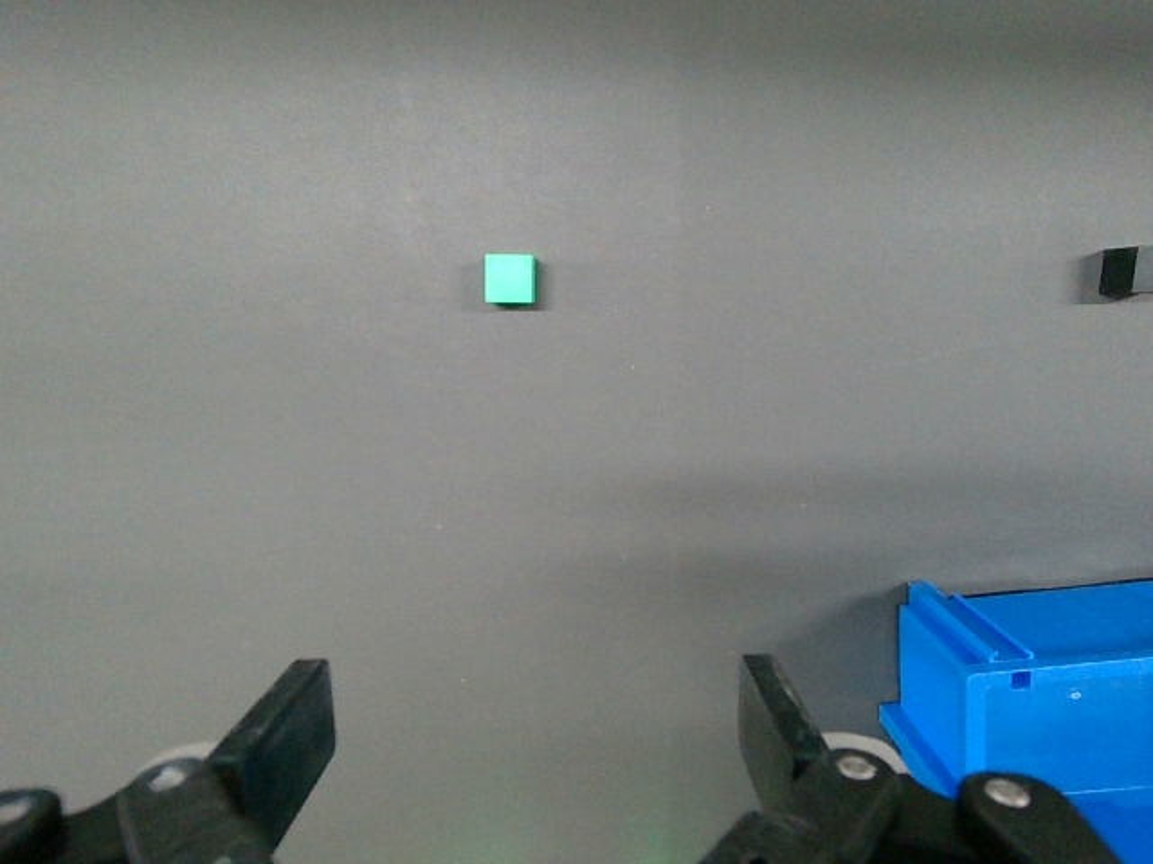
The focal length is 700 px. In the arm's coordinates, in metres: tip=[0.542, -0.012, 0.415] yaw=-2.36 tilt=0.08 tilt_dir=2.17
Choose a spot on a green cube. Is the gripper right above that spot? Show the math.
Green cube: at (510, 274)
Going straight down, the gripper lands at: (576, 433)
Offset right in the picture ≈ -0.046 m
Offset up in the picture ≈ 0.126 m
Picture right, in the arm's axes = (cos(yaw), sin(yaw)) = (cos(-2.36), sin(-2.36)) = (-0.710, -0.704)
Picture up, in the arm's axes = (-sin(yaw), cos(yaw)) = (0.704, -0.710)
Move = offset right × picture right + offset up × picture up = -0.046 × (-0.710, -0.704) + 0.126 × (0.704, -0.710) = (0.121, -0.057) m
Target = tip + move = (0.542, -0.012) + (0.121, -0.057) = (0.663, -0.069) m
Length of the move = √(0.121² + (-0.057)²) = 0.134 m
Lined up (within 0.02 m)? 0.134 ≥ 0.02, so no
